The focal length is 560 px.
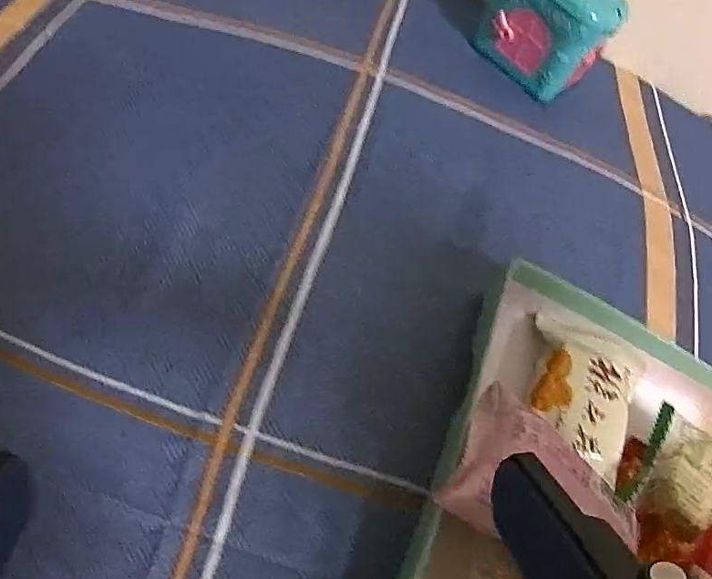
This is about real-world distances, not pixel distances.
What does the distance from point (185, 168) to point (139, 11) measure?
0.452ft

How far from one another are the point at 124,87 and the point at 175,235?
0.335ft

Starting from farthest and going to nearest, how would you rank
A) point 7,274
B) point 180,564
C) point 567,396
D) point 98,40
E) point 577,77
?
point 577,77
point 98,40
point 567,396
point 7,274
point 180,564

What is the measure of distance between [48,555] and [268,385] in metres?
0.109

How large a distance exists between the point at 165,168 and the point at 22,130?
0.082 meters

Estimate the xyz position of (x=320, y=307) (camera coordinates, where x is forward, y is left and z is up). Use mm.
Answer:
(242, 15, -8)

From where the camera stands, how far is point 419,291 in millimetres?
259

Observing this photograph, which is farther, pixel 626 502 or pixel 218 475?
pixel 626 502

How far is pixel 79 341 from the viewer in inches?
8.04

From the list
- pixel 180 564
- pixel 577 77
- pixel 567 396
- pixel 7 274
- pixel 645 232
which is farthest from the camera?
pixel 577 77

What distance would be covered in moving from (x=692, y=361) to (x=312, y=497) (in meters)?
0.207

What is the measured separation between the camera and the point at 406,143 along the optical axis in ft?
0.991

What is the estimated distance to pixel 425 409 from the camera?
233 millimetres

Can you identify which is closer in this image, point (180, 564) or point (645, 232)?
point (180, 564)

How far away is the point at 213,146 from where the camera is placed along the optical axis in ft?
0.875

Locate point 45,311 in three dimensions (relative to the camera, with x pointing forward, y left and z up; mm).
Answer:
(205, 127, -9)

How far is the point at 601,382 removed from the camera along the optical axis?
24.0 centimetres

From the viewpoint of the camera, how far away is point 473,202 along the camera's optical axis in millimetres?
295

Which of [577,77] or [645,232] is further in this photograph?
[577,77]

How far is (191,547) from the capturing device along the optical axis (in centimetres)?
18.2

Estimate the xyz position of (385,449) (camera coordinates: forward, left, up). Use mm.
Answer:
(220, -13, -64)

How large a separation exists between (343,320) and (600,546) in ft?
0.561

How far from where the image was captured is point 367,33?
0.345m
